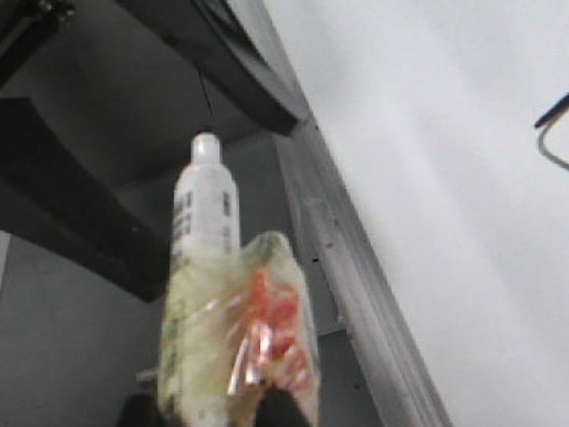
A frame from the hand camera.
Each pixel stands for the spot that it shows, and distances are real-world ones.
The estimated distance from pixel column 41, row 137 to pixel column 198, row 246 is 2.4 in.
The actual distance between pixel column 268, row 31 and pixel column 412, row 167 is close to 4.1 in.
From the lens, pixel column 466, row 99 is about 9.5 in away.
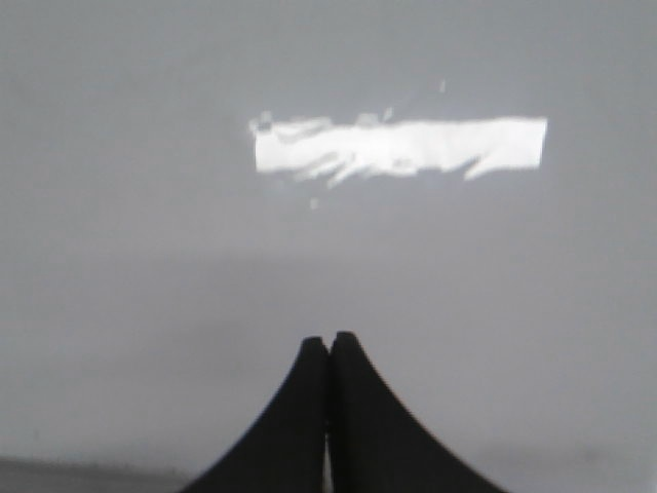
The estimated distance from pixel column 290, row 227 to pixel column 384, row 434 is 4.5 in.
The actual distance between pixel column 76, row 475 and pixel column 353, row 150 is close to 5.5 in.
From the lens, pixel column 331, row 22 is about 7.8 in away.
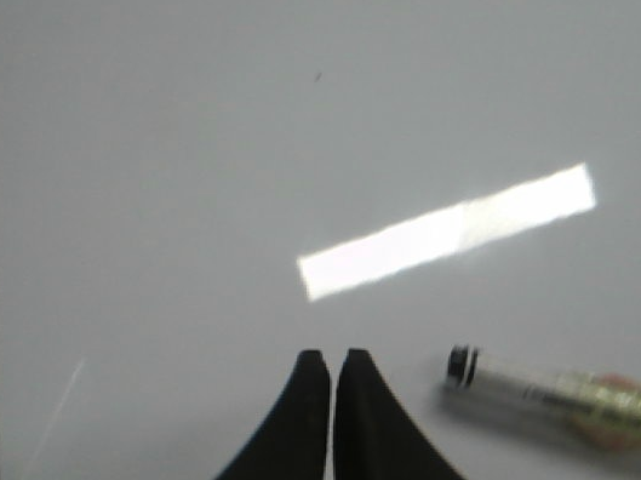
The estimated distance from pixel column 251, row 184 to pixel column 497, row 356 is 5.5 in.
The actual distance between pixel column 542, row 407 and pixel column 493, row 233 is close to 3.2 in.
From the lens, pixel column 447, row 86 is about 12.6 in away.
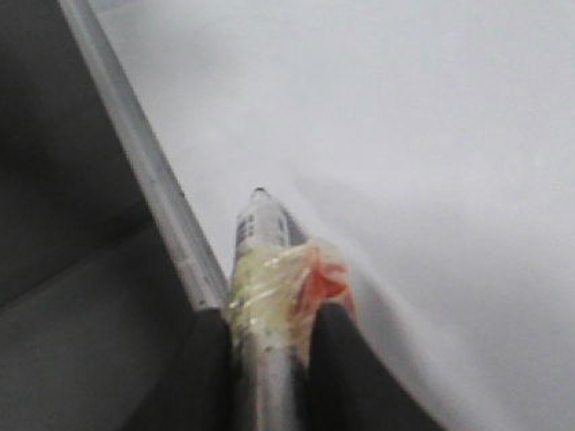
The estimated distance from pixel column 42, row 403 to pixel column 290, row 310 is 50.7 in.
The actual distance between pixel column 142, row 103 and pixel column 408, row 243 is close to 6.7 in.
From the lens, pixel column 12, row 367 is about 52.7 in away.
